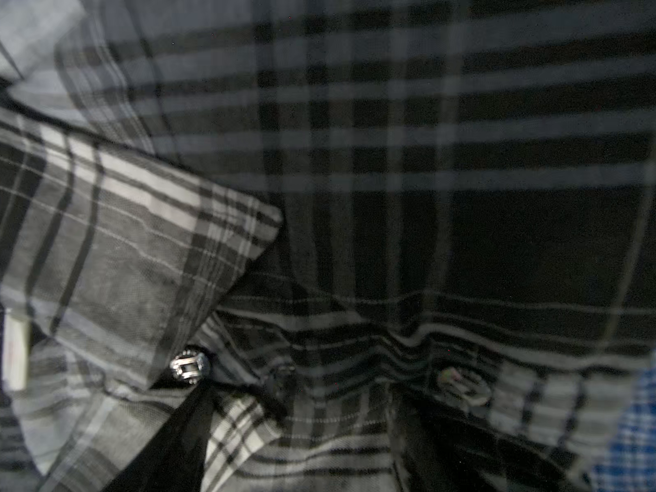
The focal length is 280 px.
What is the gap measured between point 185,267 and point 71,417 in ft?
0.28

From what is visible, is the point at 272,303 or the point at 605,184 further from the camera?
the point at 272,303

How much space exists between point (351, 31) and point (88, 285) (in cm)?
10.4

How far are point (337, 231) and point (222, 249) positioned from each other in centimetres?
3.6

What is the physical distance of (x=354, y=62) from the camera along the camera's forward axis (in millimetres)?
66

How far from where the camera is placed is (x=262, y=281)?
8.8 cm

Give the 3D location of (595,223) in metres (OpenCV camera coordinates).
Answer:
(0.062, -0.005, 0.069)

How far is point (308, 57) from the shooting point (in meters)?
0.07

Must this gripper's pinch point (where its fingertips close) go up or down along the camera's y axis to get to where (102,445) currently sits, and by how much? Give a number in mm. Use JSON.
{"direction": "down", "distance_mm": 23}

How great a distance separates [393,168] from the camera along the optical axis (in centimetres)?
7.3

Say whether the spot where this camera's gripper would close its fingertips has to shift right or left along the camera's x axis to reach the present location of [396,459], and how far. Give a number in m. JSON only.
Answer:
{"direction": "right", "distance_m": 0.028}

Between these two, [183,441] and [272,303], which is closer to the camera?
[183,441]

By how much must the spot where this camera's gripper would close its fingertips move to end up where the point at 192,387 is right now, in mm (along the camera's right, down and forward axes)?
(-44, -1, 4)

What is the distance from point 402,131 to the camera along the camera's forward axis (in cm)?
6.9

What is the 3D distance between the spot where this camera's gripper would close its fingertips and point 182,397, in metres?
0.05

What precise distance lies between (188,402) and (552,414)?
103 mm

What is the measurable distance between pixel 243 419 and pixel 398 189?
0.291ft

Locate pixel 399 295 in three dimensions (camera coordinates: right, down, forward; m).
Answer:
(0.020, 0.013, 0.083)

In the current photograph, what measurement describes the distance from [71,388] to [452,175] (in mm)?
152

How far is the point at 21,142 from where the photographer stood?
0.07 meters

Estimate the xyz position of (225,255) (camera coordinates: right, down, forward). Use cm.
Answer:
(-3.3, 0.3, 8.5)

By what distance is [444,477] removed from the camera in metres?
0.06

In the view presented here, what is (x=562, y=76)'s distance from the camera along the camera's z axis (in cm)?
6.1

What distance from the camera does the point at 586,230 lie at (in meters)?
0.07
